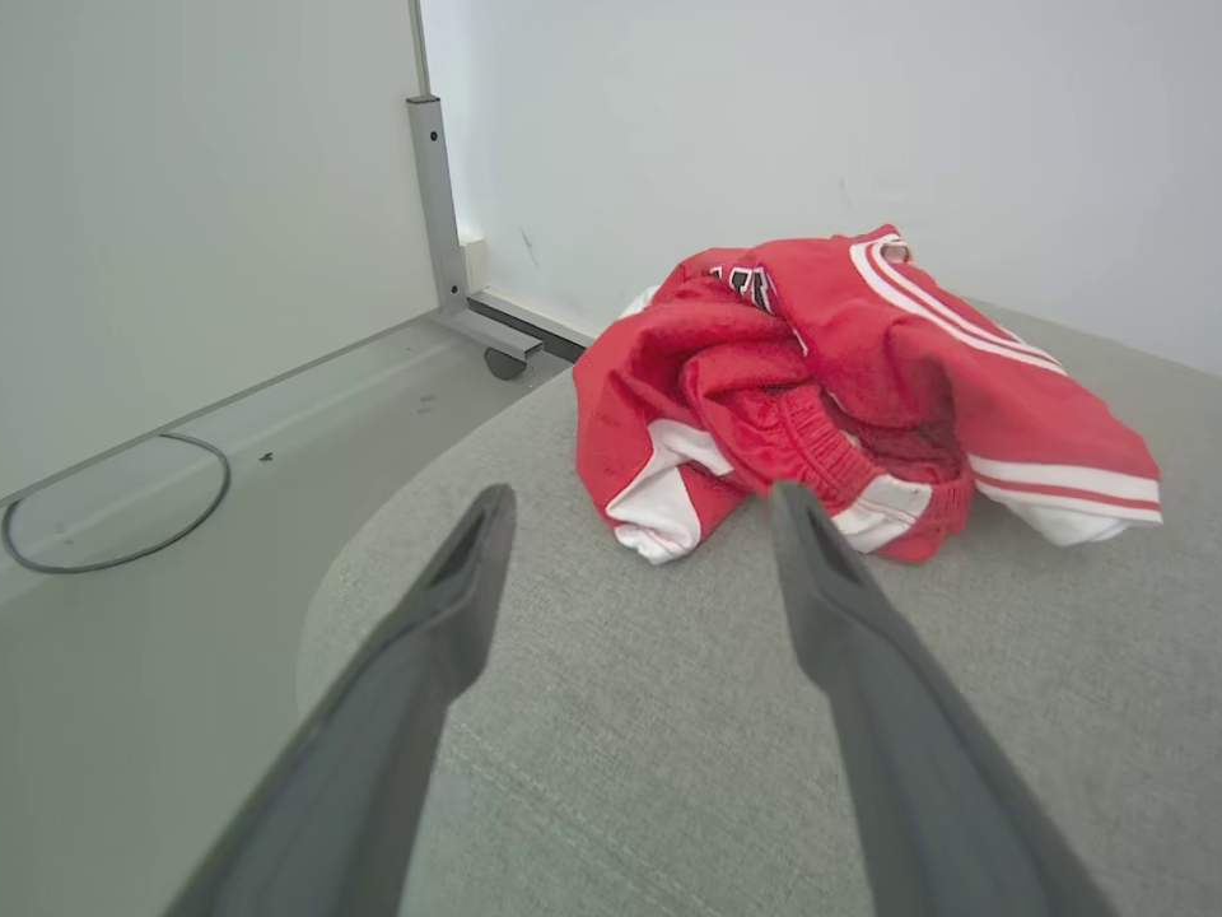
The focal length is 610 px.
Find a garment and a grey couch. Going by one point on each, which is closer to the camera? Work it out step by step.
Garment: at (794, 367), depth ≈ 27.8 cm
Grey couch: at (1197, 664), depth ≈ 22.3 cm
Compare the depths: 22.3 < 27.8
Answer: grey couch
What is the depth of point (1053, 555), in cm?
25.9
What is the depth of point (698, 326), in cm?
27.3
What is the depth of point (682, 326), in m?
0.27
